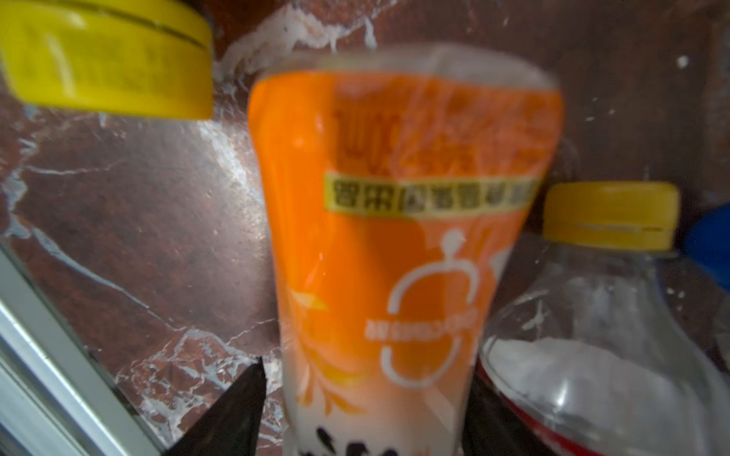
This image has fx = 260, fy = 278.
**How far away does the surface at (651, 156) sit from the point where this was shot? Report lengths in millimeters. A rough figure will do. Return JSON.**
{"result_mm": 92}

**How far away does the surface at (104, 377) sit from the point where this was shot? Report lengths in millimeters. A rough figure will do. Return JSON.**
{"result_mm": 113}

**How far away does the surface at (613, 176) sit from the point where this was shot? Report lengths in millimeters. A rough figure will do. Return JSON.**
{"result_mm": 94}

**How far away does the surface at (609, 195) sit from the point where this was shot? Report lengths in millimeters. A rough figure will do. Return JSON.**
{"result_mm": 72}

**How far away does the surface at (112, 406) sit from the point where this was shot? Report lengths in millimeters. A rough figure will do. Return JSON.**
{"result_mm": 116}

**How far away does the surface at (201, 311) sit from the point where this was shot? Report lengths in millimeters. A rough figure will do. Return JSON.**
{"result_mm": 103}

